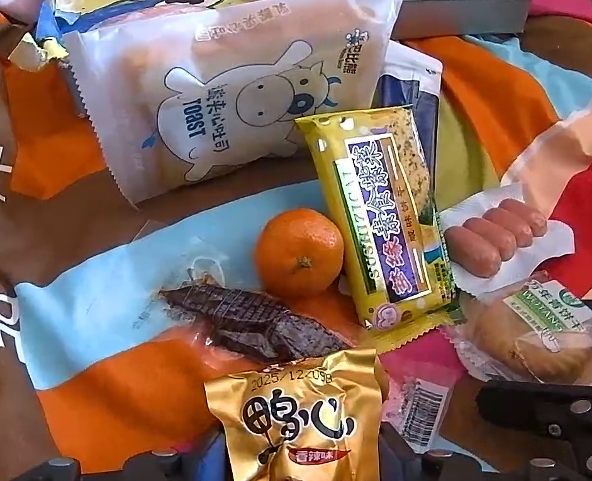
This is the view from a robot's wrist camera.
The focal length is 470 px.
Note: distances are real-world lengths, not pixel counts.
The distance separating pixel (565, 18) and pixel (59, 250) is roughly 423 mm.
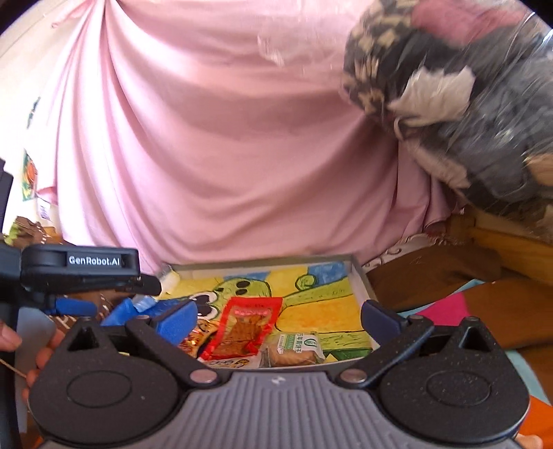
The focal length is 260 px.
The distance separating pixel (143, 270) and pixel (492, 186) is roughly 588 mm.
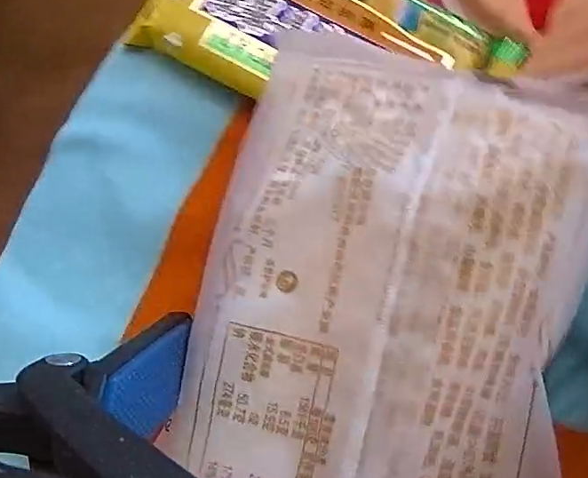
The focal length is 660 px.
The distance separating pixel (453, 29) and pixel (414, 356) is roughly 107 mm.
